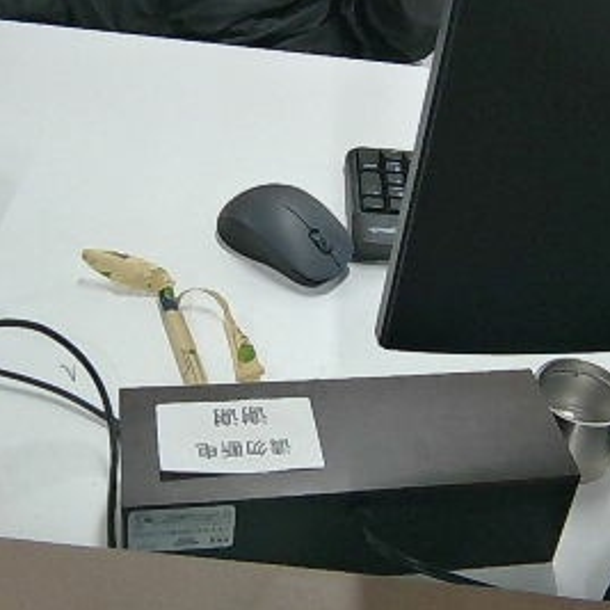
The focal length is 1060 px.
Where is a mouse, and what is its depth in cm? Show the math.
Pixel: (277, 227)
Edges: (230, 201), (348, 261)
Apparent span = sqrt((348 - 230)^2 + (261 - 201)^2) = 132 px
Real span: about 9.8 cm
Distance from the camera = focal length * real span / apparent span = 1060 * 9.8 / 132 = 78.7 cm
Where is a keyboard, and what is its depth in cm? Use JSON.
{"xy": [375, 170], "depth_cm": 83.5}
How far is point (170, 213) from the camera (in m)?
0.80
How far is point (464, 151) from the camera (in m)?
0.42
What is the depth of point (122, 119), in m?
0.90
